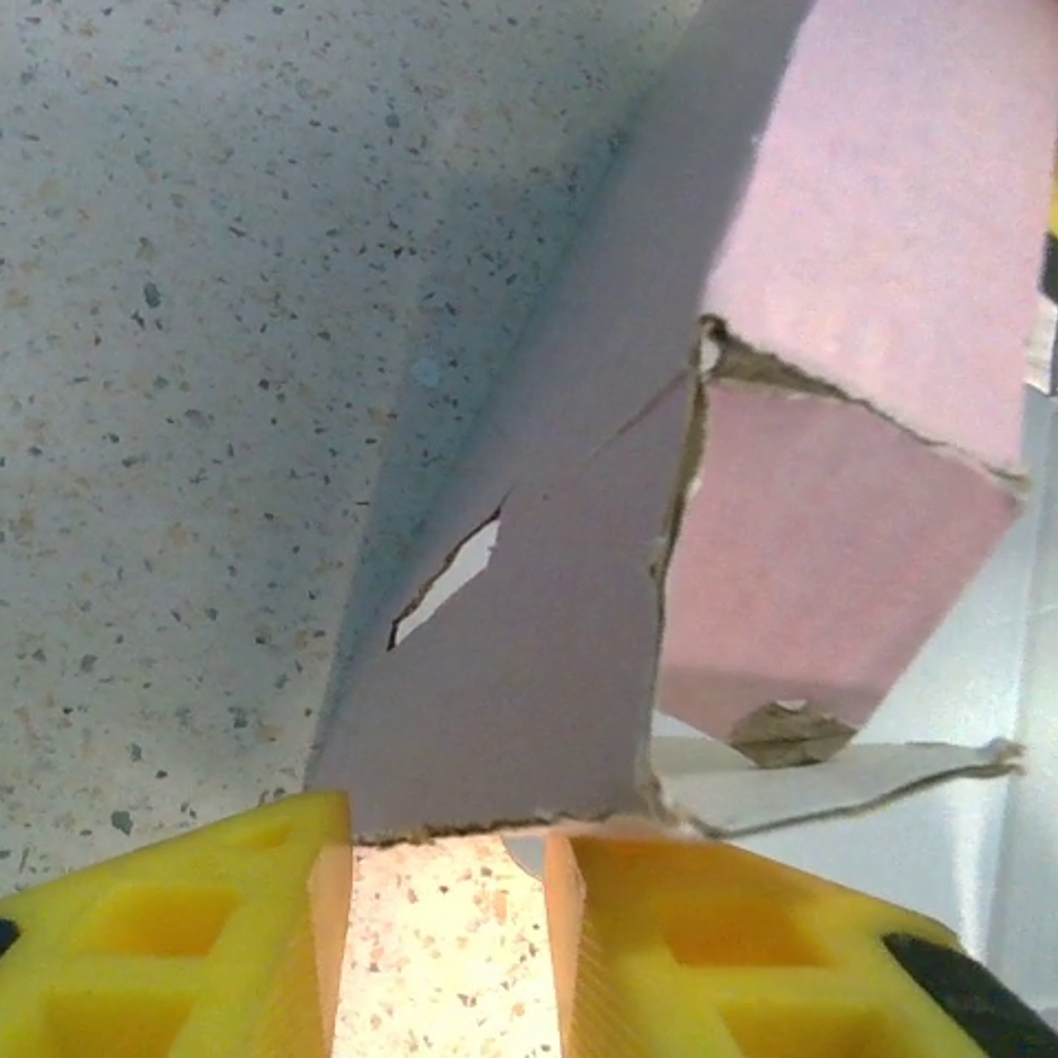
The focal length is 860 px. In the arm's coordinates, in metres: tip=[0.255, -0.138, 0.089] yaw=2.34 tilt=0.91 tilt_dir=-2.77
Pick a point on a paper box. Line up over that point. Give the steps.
Paper box: at (737, 479)
Spot straight below the gripper: (263, 836)
Gap right in the image ≈ 0.002 m
Gap up in the image ≈ 0.026 m
Image right, in the arm's axes = (cos(yaw), sin(yaw)) = (cos(2.34), sin(2.34)) = (-0.696, 0.718)
Image up, in the arm's axes = (-sin(yaw), cos(yaw)) = (-0.718, -0.696)
Move = gap right · image right + gap up · image up = 0.002 · (-0.696, 0.718) + 0.026 · (-0.718, -0.696) = (-0.020, -0.017) m
Target = tip + move = (0.255, -0.138) + (-0.020, -0.017) = (0.235, -0.155) m
Distance to move = √((-0.020)² + (-0.017)²) = 0.026 m
Lined up to begin with (within 0.02 m)? 0.026 ≥ 0.02, so no
